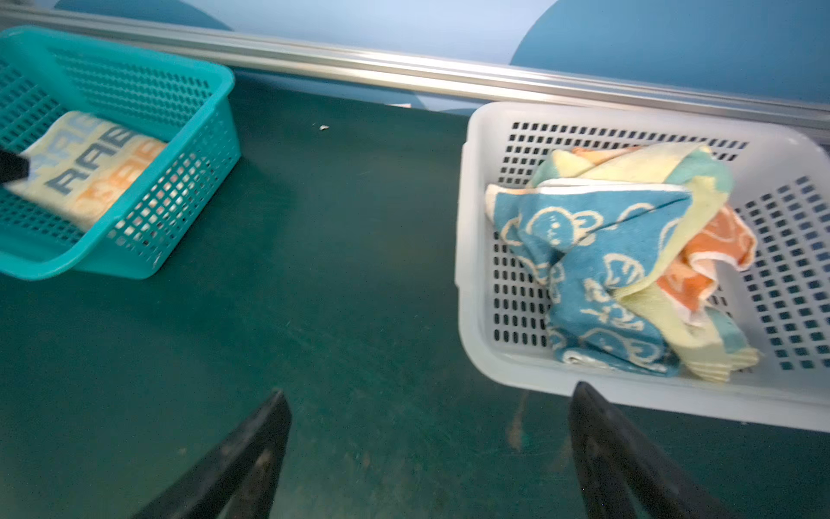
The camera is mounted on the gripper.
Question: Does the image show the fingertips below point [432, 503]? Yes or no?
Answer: no

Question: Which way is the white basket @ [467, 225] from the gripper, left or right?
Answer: right

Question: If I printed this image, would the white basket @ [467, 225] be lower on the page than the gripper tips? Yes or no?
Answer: no

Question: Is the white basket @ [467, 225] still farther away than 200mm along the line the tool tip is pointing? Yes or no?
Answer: no

